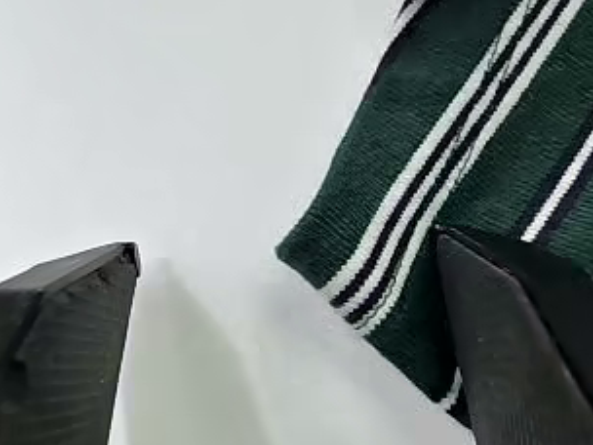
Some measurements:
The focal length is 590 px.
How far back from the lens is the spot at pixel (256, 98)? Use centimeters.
13 centimeters

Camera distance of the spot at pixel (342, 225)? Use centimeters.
10 centimeters

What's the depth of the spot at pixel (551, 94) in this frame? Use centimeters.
11 centimeters

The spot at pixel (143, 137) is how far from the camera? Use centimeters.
12 centimeters

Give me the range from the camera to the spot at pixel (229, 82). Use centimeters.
13 centimeters

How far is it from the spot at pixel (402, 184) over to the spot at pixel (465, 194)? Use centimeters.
1 centimeter

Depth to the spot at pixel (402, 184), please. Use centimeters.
10 centimeters

